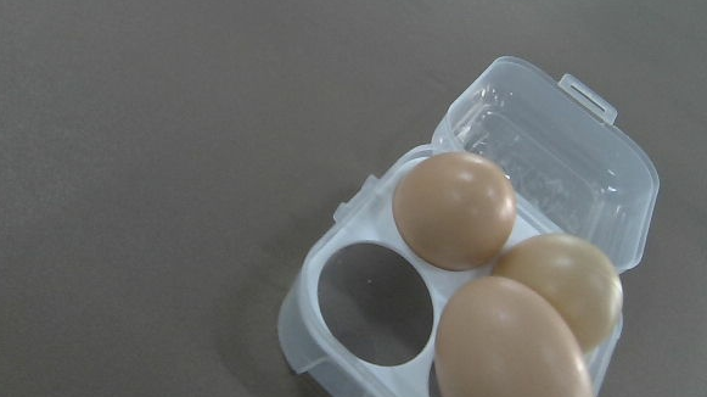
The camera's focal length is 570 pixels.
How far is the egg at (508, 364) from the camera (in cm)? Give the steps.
Actual size ≈ 4.1 cm
Opposite edges: (436, 364), (584, 364)
Size in pixels = 584 − 436 = 148 px
Depth = focal length × actual size ÷ size in pixels = 570 × 4.1 ÷ 148 = 15.8 cm
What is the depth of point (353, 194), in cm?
24.7
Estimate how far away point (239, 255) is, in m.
0.21
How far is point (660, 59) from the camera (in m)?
0.42
